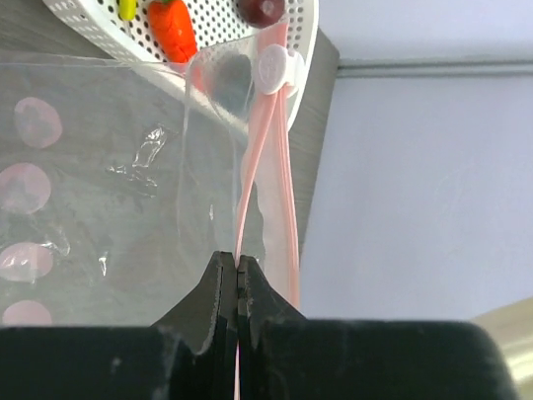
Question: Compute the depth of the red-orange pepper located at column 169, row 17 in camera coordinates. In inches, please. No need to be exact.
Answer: Around 15 in.

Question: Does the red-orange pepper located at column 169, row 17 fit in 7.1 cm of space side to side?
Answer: yes

